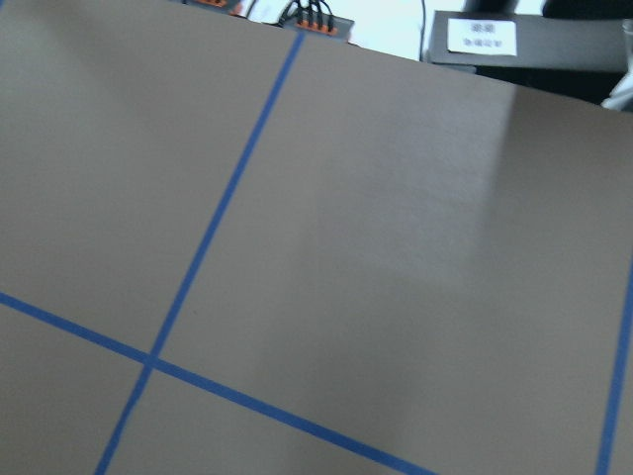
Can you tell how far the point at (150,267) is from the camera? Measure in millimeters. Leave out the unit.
466
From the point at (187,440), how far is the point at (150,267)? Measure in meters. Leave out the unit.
0.170
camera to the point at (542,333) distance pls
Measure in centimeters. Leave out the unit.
41.4
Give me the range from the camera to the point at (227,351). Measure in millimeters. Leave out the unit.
433
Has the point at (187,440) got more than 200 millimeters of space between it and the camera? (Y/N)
Y
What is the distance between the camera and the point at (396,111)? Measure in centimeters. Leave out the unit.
49.8
